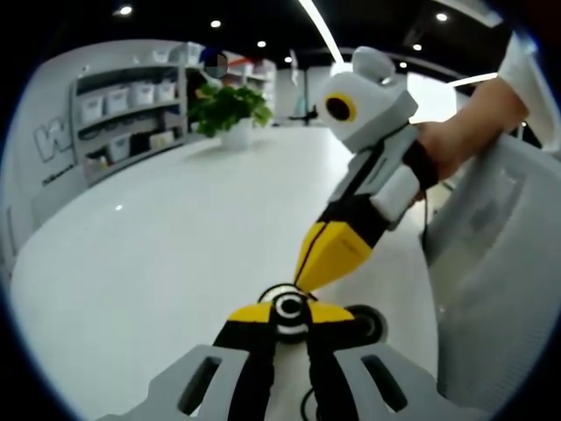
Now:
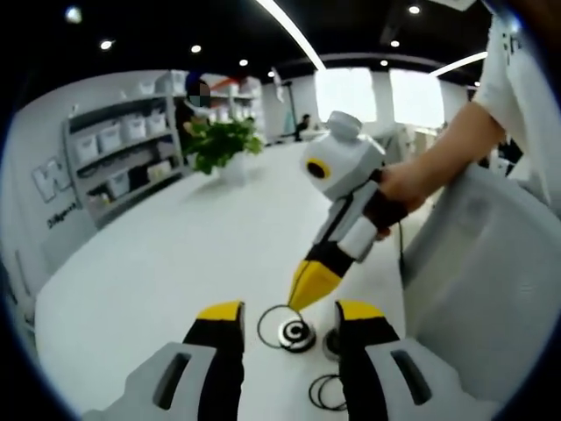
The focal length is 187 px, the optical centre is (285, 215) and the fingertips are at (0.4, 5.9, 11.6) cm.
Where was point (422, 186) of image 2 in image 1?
[458, 147]
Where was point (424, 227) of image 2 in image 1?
[452, 201]
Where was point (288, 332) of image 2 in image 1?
[278, 307]
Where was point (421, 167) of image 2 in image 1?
[457, 126]
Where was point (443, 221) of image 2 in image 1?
[473, 195]
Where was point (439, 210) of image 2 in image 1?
[469, 182]
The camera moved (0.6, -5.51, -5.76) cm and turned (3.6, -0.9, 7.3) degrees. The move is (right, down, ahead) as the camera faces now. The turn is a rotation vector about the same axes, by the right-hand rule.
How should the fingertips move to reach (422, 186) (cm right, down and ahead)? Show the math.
Same point in image 1: (458, 147)
Lens distortion: too large to triangulate
Depth by eye ≈ 16.9 cm
Right of the camera ≈ 15.6 cm
Down from the camera ≈ -3.3 cm
Offset = (right, down, depth) - fingertips = (15.6, -3.3, 16.9) - (0.4, 5.9, 11.6) = (15.2, -9.2, 5.3) cm
Between the fingers? no
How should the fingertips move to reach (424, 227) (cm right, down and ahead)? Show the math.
Same point in image 1: (452, 201)
Lens distortion: too large to triangulate
Depth by eye ≈ 23.1 cm
Right of the camera ≈ 21.6 cm
Down from the camera ≈ 1.8 cm
Offset = (right, down, depth) - fingertips = (21.6, 1.8, 23.1) - (0.4, 5.9, 11.6) = (21.2, -4.1, 11.5) cm
Between the fingers? no
